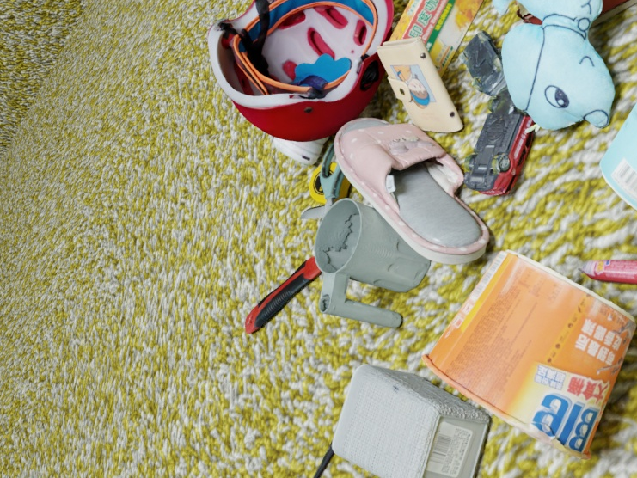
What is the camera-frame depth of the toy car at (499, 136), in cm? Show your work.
Opposite edges: (507, 91), (468, 188)
Real size across the line of sight ≈ 10.6 cm
Apparent size = sqrt((507 - 468)^2 + (188 - 91)^2) = 105 px
Focal length ≈ 790 px
Depth = focal length * real size / apparent size = 790 * 10.6 / 105 = 79.8 cm
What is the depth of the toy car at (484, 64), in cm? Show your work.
Opposite edges: (471, 39), (499, 93)
Real size across the line of sight ≈ 6.7 cm
Apparent size = sqrt((499 - 471)^2 + (93 - 39)^2) = 61 px
Depth = focal length * real size / apparent size = 790 * 6.7 / 61 = 86.8 cm
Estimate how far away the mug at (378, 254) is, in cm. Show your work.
Opposite edges: (371, 207), (372, 324)
Real size across the line of sight ≈ 12.7 cm
Apparent size = sqrt((372 - 371)^2 + (324 - 207)^2) = 117 px
Depth = focal length * real size / apparent size = 790 * 12.7 / 117 = 85.8 cm
